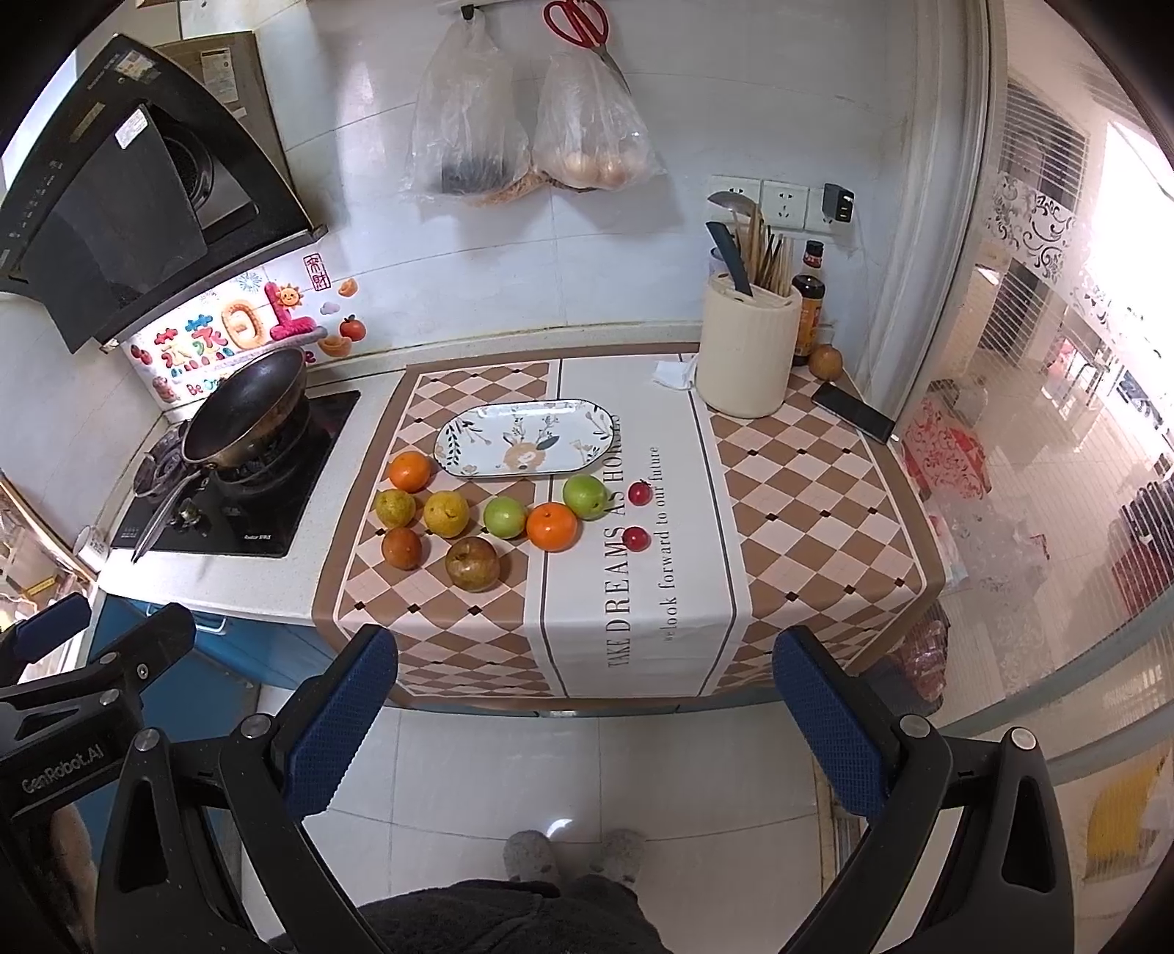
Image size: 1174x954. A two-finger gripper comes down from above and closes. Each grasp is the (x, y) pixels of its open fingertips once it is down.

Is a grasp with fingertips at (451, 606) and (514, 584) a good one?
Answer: No

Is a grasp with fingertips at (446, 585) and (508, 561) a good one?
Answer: Yes

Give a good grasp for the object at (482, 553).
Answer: [[446, 586], [505, 553]]

